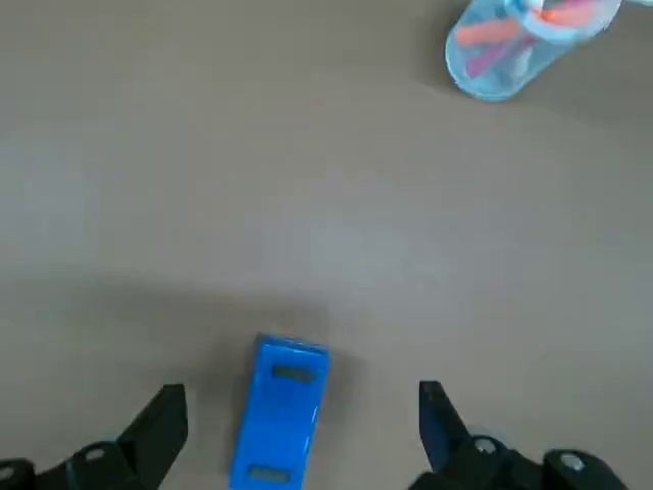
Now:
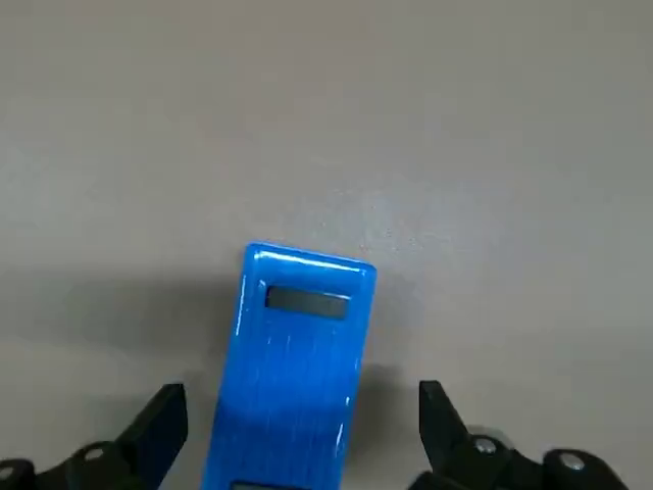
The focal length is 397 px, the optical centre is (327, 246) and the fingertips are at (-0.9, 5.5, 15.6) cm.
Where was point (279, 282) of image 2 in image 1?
[278, 363]
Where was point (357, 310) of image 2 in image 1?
[319, 378]
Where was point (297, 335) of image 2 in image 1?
[285, 391]
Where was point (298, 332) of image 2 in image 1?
[288, 389]
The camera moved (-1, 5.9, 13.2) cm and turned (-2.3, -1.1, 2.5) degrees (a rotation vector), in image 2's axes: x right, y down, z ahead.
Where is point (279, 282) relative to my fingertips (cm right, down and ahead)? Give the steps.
In image 1: (278, 363)
Lens distortion: small
Without the rotation = (278, 363) rotated by (2.3, 1.1, -2.5) degrees = (291, 347)
Shift in y = 347 - 282 = 65 px
Pixels from centre = 347 - 246 = 101 px
Depth = (focal length * move down - pixels from centre * move ahead) / shift = (397 * 5.9 - 101 * 13.2) / 65 = (2342.3 - 1333.2) / 65 = 1009.1 / 65 = 15.5 cm
Right of the camera = (x - centre x) * depth / focal length = (279 - 327) * 15.5 / 397 = -1.9 cm
Down from the camera = (y - centre y) * depth / focal length = (282 - 246) * 15.5 / 397 = 1.4 cm
Offset = (right, down, depth) - fingertips = (-1.9, 1.4, 15.5) - (-0.9, 5.5, 15.6) = (-1.0, -4.1, -0.1) cm
Between the fingers? no
